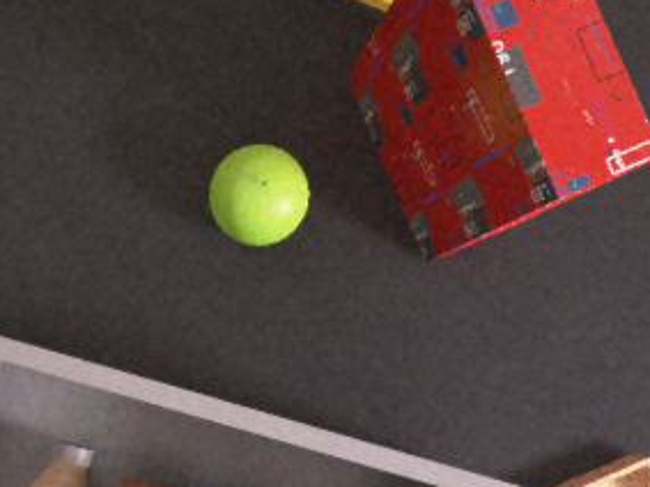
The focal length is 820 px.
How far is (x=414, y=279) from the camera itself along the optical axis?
69.6 cm

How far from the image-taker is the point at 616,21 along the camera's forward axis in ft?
2.520

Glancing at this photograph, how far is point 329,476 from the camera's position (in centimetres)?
65.1

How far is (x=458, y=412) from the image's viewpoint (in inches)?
26.92

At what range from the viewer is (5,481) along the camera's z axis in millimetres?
600

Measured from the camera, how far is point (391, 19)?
596mm

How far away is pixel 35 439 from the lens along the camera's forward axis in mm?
610

